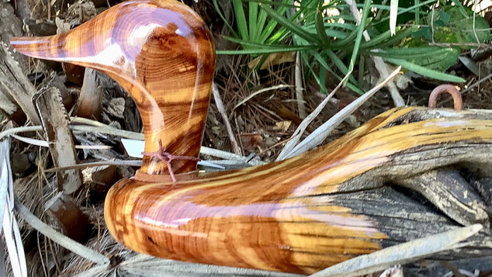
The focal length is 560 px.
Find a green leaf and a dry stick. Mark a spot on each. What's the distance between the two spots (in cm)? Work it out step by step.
Green leaf: at (425, 70), depth ≈ 55.0 cm
Dry stick: at (58, 136), depth ≈ 51.8 cm
Gap in the image plane ≈ 35.4 cm
Depth gap = 55.0 - 51.8 = 3.2 cm
Distance = √(gap in the image plane² + depth gap²) = √(35.4² + 3.2²) = 35.5 cm
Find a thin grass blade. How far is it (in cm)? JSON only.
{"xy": [336, 119], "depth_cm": 48.3}
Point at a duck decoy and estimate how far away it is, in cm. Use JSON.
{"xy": [332, 174], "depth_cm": 37.3}
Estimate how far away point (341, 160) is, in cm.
37.6
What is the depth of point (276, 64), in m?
0.659
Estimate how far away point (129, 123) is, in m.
0.589
